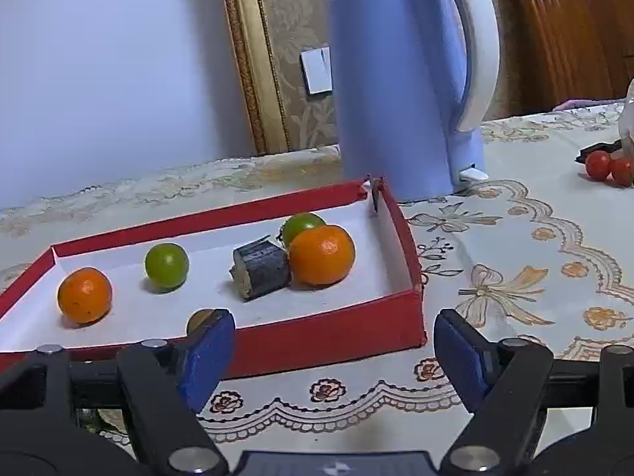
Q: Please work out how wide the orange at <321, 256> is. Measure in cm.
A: 4.4
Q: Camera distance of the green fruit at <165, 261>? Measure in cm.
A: 34.0
